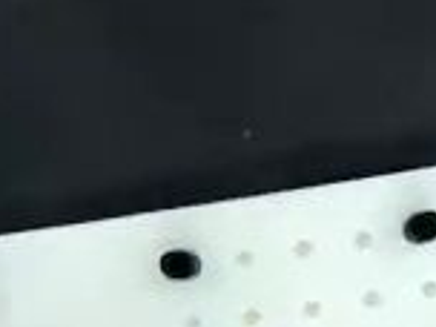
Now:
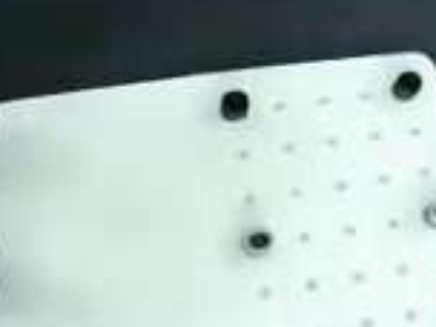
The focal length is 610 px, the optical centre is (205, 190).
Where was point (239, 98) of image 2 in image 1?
[185, 259]
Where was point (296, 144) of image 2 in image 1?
[264, 311]
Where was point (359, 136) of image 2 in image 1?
[351, 298]
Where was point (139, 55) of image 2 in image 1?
[76, 180]
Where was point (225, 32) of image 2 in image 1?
[181, 144]
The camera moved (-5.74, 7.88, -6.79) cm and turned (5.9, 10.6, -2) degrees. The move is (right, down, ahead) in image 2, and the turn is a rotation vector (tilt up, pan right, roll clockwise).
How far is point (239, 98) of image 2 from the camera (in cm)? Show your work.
In image 1: (185, 259)
Lens distortion: small
Without the rotation = (185, 259) rotated by (-5.9, -10.6, 2) degrees = (65, 323)
Disparity in y = 323 − 98 = 225 px
Pixels from centre = 323 − 190 = 133 px
Depth = (focal length × move down − pixels from centre × move ahead) ÷ disparity = (610 × 7.88 − 133 × (-6.79)) ÷ 225 = (4806.8 − (-903.07)) ÷ 225 = 5709.87 ÷ 225 = 25.4 cm
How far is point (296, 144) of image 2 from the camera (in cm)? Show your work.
In image 1: (264, 311)
Lens distortion: small
Without the rotation = (264, 311) rotated by (-5.9, -10.6, 2) degrees = (145, 378)
Disparity in y = 378 − 144 = 234 px
Pixels from centre = 378 − 190 = 188 px
Depth = (focal length × move down − pixels from centre × move ahead) ÷ disparity = (610 × 7.88 − 188 × (-6.79)) ÷ 234 = (4806.8 − (-1276.52)) ÷ 234 = 6083.32 ÷ 234 = 26.0 cm
